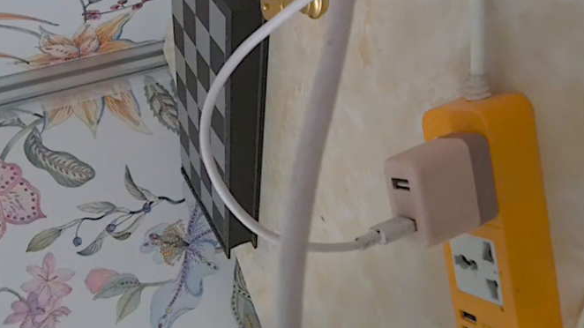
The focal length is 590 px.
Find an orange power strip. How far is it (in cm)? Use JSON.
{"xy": [505, 293], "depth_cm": 29.9}
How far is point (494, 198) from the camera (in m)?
0.287
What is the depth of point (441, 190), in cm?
27.3
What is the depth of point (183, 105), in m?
0.714
